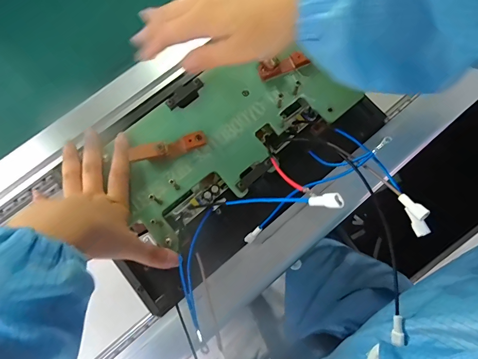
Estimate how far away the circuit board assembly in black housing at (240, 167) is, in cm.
35.1
